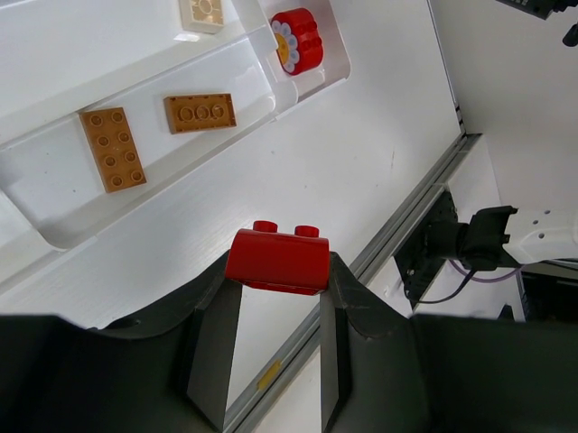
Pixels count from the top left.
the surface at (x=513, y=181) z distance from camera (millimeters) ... 751
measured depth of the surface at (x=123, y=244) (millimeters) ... 302
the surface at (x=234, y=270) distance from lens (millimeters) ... 117
